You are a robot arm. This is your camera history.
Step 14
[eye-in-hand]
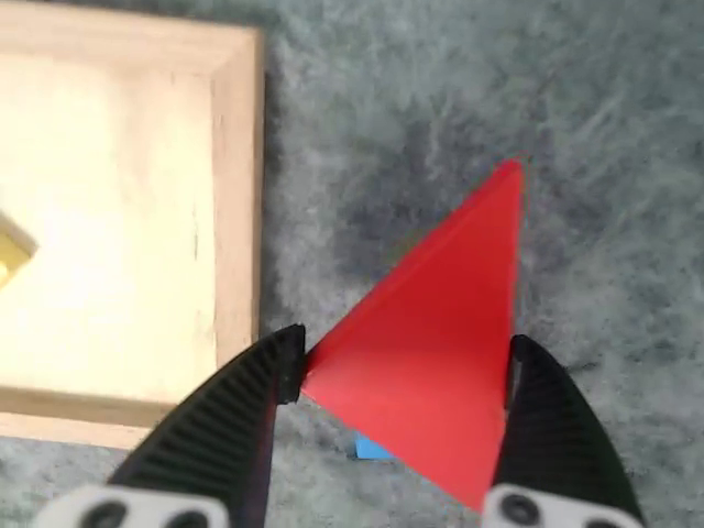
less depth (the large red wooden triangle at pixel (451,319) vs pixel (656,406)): large red wooden triangle at pixel (451,319)
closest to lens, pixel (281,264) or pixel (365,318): pixel (365,318)
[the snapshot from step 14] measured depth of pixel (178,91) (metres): 0.114
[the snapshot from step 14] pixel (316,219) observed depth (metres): 0.129
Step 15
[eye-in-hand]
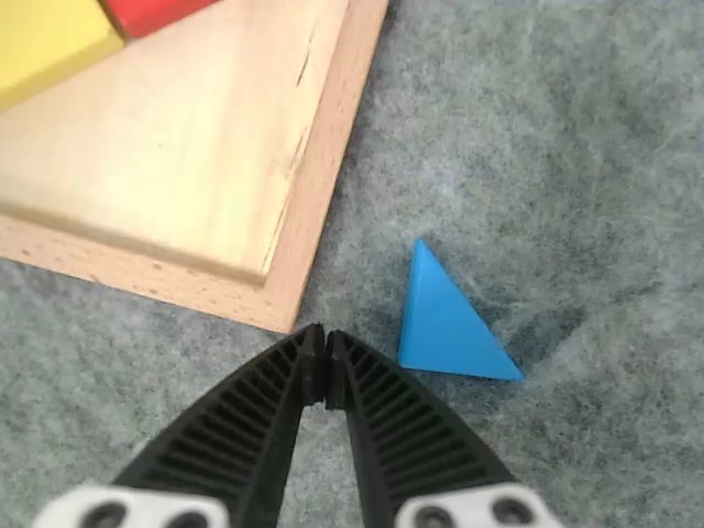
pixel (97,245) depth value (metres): 0.121
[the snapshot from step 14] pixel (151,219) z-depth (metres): 0.128
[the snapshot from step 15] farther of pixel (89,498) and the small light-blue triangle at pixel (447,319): small light-blue triangle at pixel (447,319)
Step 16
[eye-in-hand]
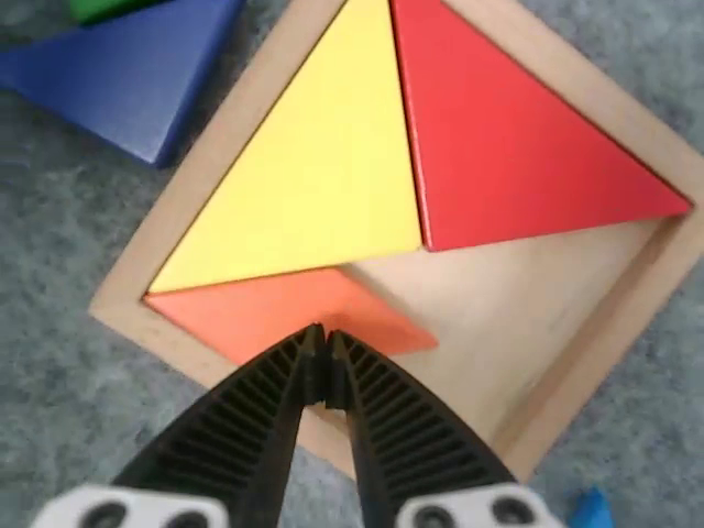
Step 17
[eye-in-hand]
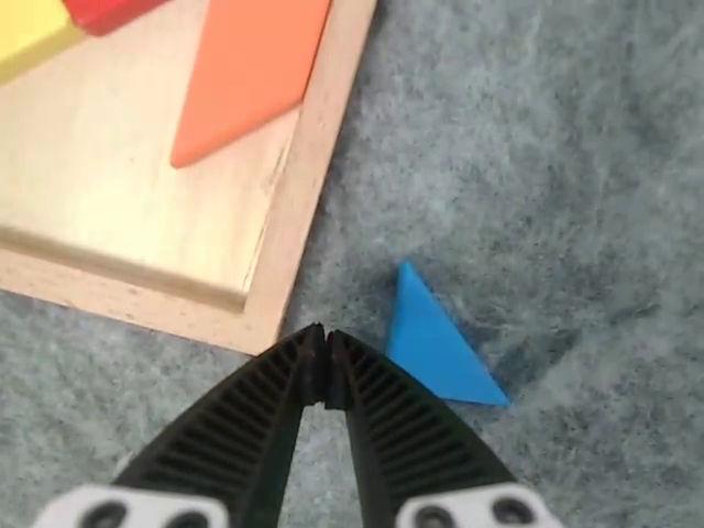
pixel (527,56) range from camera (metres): 0.127
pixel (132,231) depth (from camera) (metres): 0.124
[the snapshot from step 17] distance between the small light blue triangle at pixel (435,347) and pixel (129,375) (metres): 0.081
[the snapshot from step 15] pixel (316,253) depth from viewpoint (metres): 0.135
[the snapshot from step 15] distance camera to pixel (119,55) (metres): 0.128
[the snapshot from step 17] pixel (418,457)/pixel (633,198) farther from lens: pixel (633,198)
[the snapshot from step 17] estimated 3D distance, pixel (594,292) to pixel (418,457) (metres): 0.080
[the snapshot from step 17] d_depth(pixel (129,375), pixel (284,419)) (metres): 0.036
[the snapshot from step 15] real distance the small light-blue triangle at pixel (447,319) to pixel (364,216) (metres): 0.036
